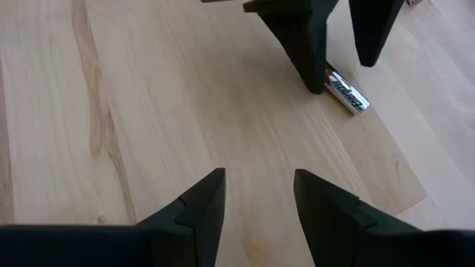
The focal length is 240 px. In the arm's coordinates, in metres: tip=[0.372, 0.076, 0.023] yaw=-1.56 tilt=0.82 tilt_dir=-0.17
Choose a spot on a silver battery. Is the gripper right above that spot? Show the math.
Silver battery: pixel (345, 92)
Spot straight below the gripper: (247, 188)
Gap right in the image ≈ 0.073 m
Gap up in the image ≈ 0.072 m
Image right, in the arm's axes = (cos(yaw), sin(yaw)) = (cos(-1.56), sin(-1.56)) = (0.011, -1.000)
Image up, in the arm's axes = (-sin(yaw), cos(yaw)) = (1.000, 0.011)
Move = gap right × image right + gap up × image up = 0.073 × (0.011, -1.000) + 0.072 × (1.000, 0.011) = (0.073, -0.072) m
New position = tip + move = (0.372, 0.076) + (0.073, -0.072) = (0.445, 0.004) m
Length of the move = √(0.073² + (-0.072)²) = 0.103 m
Lined up (within 0.02 m)? 0.103 ≥ 0.02, so no
